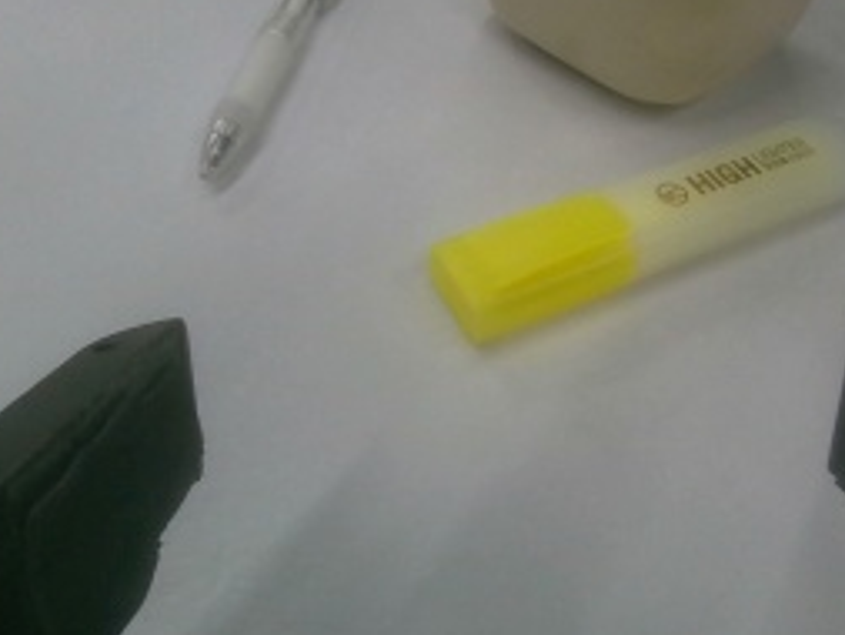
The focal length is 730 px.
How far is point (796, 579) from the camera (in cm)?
13.0
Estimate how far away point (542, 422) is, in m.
0.15
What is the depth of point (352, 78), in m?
0.21
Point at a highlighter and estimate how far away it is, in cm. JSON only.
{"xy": [576, 248], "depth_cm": 15.6}
